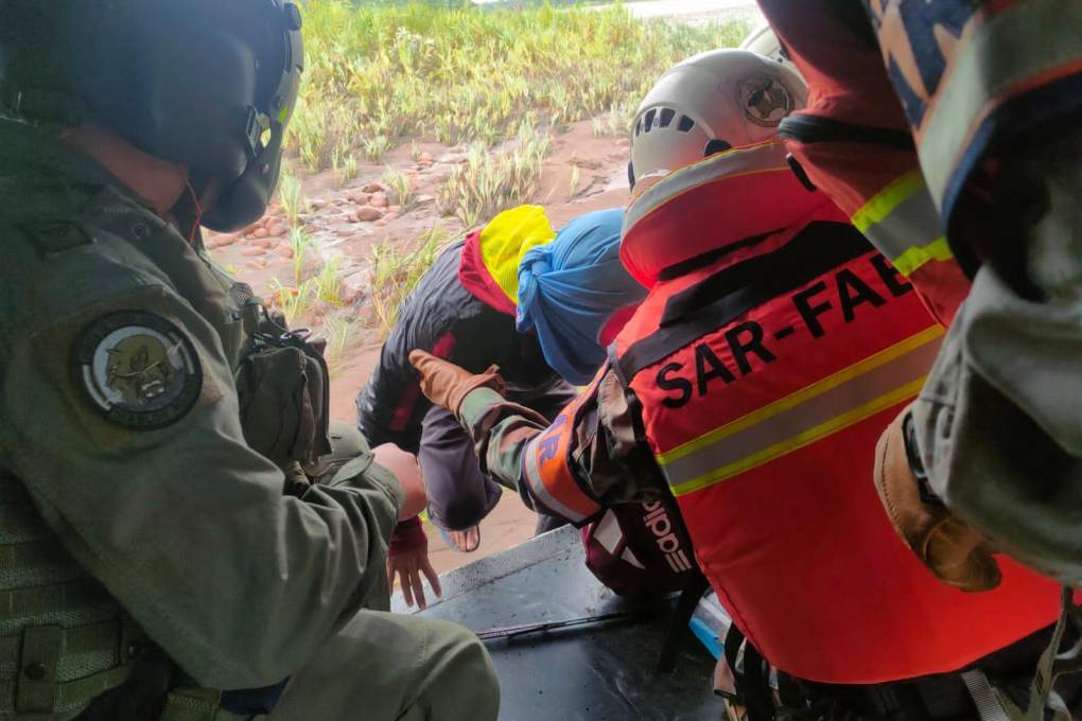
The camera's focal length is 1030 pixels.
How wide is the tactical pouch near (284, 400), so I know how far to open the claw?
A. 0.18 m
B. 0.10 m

B

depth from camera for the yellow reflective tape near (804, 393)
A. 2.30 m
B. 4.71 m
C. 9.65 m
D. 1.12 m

D

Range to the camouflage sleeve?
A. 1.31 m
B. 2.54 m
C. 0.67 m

A

